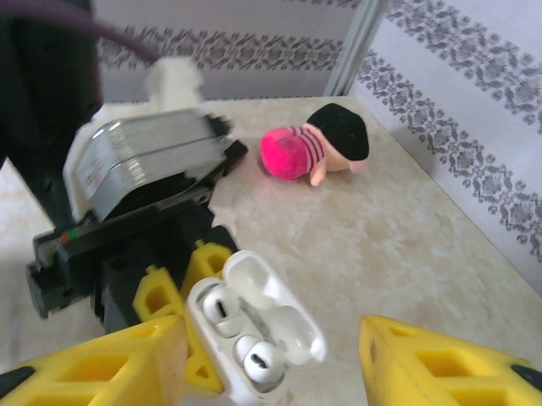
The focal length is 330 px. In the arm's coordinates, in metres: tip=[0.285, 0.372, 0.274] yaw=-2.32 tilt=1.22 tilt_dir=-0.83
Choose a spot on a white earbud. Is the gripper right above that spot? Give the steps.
White earbud: at (221, 306)
Where the gripper would land: (241, 387)
Gap right in the picture ≈ -0.012 m
Gap up in the picture ≈ 0.029 m
Picture right, in the arm's axes = (cos(yaw), sin(yaw)) = (cos(-2.32), sin(-2.32)) = (-0.681, -0.732)
Picture up, in the arm's axes = (-sin(yaw), cos(yaw)) = (0.732, -0.681)
Move = gap right * picture right + gap up * picture up = -0.012 * (-0.681, -0.732) + 0.029 * (0.732, -0.681) = (0.029, -0.011) m
New position = tip + move = (0.285, 0.372) + (0.029, -0.011) = (0.314, 0.361) m
Distance to move = sqrt(0.029^2 + (-0.011)^2) = 0.031 m
Lined up (within 0.02 m)? 0.031 >= 0.02, so no
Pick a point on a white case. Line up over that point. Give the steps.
White case: at (273, 315)
Where the gripper would land: (241, 387)
Gap right in the picture ≈ 0.012 m
Gap up in the picture ≈ 0.029 m
Picture right, in the arm's axes = (cos(yaw), sin(yaw)) = (cos(-2.32), sin(-2.32)) = (-0.681, -0.732)
Picture up, in the arm's axes = (-sin(yaw), cos(yaw)) = (0.732, -0.681)
Move = gap right * picture right + gap up * picture up = 0.012 * (-0.681, -0.732) + 0.029 * (0.732, -0.681) = (0.013, -0.029) m
New position = tip + move = (0.285, 0.372) + (0.013, -0.029) = (0.298, 0.343) m
Distance to move = sqrt(0.013^2 + (-0.029)^2) = 0.032 m
Lined up before moving (within 0.02 m)? 0.032 >= 0.02, so no
